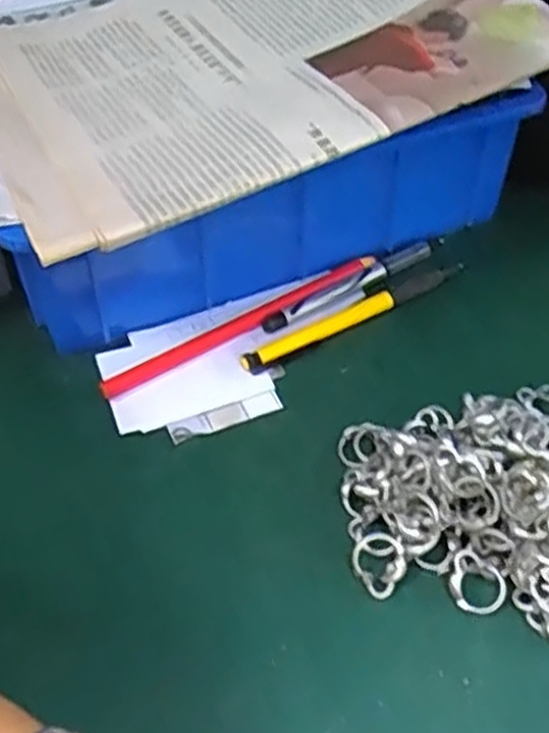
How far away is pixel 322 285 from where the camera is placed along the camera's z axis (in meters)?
0.430

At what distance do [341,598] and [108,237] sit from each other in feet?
0.563

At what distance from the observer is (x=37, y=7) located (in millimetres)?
486

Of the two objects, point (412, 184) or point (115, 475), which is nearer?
point (115, 475)

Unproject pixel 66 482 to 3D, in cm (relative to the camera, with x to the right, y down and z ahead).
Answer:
(-9.2, 5.1, 36.6)

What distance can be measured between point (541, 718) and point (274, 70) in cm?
30.4

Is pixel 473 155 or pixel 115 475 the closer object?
pixel 115 475

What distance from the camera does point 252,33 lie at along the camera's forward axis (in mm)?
411

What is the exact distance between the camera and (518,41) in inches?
14.92

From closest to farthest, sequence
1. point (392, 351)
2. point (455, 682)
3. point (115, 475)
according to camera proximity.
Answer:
point (455, 682) < point (115, 475) < point (392, 351)

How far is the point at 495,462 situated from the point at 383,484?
4.6 cm

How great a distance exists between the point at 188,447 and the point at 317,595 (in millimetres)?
93

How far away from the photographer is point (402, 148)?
0.400 m

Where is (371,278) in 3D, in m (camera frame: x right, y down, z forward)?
(0.053, -0.048, 0.435)

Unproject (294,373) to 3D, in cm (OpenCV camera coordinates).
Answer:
(1.0, 0.3, 40.2)

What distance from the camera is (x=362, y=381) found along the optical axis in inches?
15.56

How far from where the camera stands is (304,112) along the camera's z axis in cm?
36.4

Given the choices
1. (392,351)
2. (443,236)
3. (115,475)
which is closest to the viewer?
(115,475)

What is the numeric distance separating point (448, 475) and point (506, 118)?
0.668 feet

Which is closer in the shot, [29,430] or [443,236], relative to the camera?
[29,430]

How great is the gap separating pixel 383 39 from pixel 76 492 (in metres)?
0.267

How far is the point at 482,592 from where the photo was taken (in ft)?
1.042

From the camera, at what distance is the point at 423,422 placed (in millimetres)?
360
